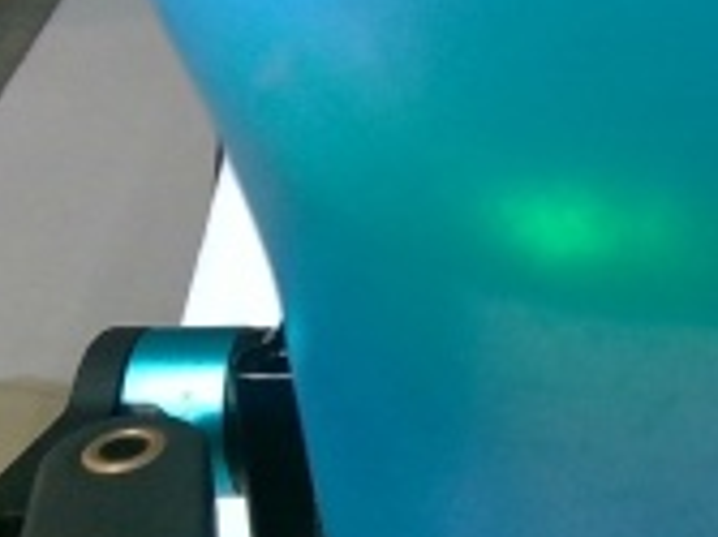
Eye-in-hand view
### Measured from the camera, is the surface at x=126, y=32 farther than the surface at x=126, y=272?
Yes

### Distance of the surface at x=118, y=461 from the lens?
0.07 m

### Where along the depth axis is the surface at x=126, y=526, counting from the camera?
0.06 m

